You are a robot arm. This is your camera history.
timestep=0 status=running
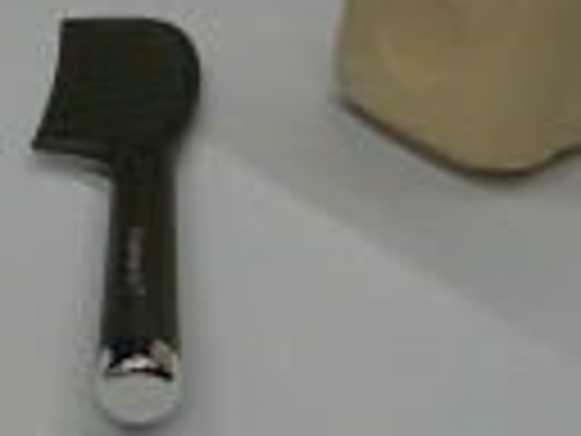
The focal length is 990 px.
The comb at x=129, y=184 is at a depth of 10.8 in.
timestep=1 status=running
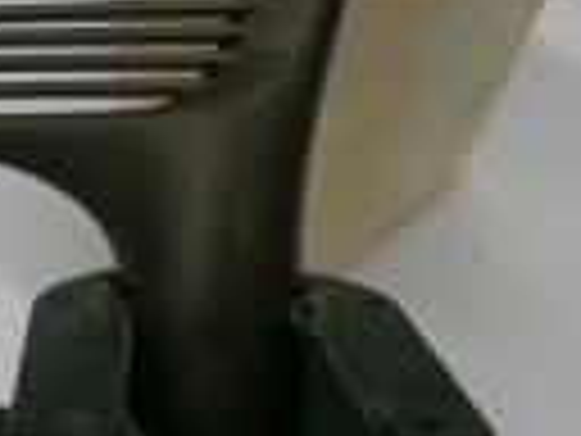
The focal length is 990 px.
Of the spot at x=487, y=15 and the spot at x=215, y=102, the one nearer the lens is the spot at x=215, y=102.
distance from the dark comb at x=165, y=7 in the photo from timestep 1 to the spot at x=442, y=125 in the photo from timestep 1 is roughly 6.6 in
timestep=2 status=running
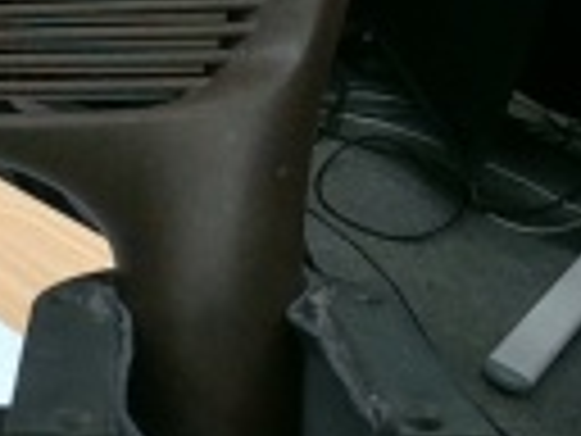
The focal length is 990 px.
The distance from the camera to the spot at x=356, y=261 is 66.0 in.
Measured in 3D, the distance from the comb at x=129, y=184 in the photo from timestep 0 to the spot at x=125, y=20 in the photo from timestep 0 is 5.3 in.
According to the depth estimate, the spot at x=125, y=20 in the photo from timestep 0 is 15.3 in from the camera.
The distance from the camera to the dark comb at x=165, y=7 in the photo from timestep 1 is 3.0 in.
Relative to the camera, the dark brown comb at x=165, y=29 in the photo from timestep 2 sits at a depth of 3.1 in.
